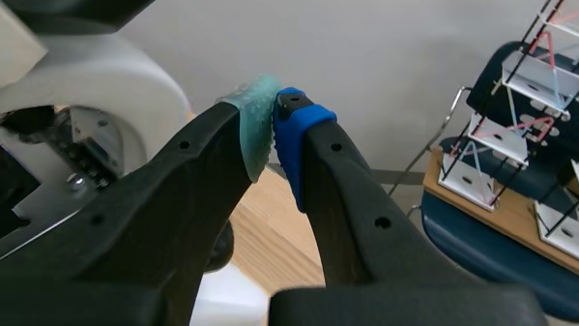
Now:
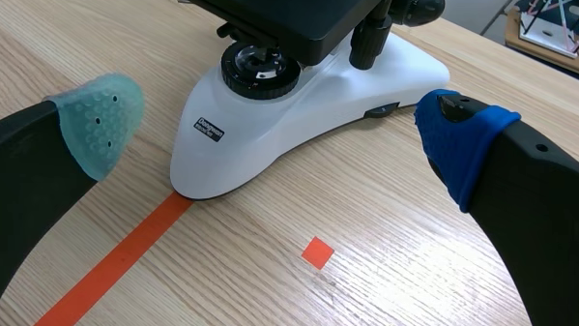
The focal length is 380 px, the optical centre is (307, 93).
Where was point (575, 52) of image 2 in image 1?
[492, 205]
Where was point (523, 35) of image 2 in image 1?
[441, 181]
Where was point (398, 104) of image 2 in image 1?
out of view
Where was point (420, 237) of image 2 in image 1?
out of view
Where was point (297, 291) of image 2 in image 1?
out of view
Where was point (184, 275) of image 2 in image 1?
out of view
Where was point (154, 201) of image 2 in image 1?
out of view
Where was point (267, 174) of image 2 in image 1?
out of view
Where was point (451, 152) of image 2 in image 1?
on the gripper
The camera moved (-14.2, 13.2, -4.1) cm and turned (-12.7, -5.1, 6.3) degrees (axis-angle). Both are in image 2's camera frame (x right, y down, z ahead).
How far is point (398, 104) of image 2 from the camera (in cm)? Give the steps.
In image 1: out of view, so can't triangulate
Estimated depth: about 39.0 cm
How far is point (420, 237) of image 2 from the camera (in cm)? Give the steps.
In image 1: out of view, so can't triangulate
Estimated depth: about 32.0 cm
